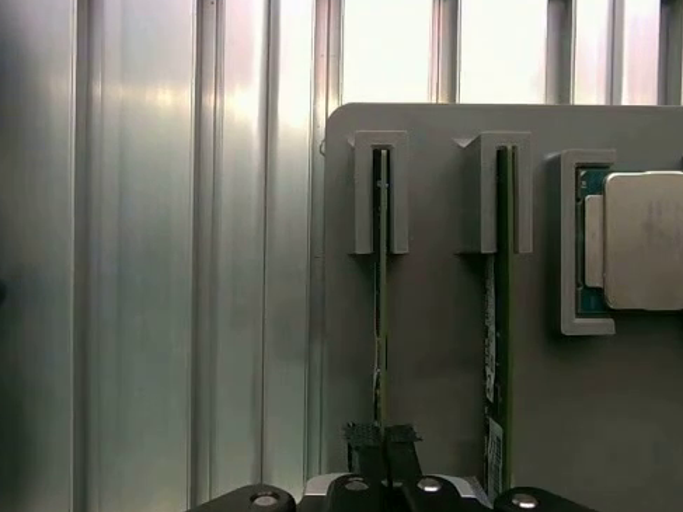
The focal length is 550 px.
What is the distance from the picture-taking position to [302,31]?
18.9 cm

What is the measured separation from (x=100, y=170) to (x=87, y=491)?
0.361 ft

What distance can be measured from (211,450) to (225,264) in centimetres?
6.4

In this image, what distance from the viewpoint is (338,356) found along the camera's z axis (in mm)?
183

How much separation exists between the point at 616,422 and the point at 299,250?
12.2 centimetres

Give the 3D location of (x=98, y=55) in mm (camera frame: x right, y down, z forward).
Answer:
(-82, -68, 190)

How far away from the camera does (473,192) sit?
0.166 meters

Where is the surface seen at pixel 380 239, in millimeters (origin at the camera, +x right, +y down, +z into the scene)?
(11, -5, 159)

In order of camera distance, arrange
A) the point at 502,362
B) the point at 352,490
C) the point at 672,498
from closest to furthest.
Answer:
the point at 352,490
the point at 502,362
the point at 672,498

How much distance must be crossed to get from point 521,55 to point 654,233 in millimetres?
74

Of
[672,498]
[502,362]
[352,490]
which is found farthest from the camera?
[672,498]

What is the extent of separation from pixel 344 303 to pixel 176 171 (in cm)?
7.2

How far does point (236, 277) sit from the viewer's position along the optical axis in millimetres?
189

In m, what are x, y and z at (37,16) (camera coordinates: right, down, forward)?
(-0.101, -0.080, 0.187)

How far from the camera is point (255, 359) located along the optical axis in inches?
7.44

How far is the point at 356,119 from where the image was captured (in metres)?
0.182

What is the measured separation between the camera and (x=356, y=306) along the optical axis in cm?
18.2

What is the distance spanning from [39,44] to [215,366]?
4.84 inches

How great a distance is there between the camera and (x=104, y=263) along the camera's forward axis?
0.619 ft

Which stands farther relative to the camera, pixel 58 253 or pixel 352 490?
pixel 58 253

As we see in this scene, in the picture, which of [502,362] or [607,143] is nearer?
[502,362]

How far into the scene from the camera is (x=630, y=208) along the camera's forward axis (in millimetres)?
168

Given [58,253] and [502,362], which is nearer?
[502,362]
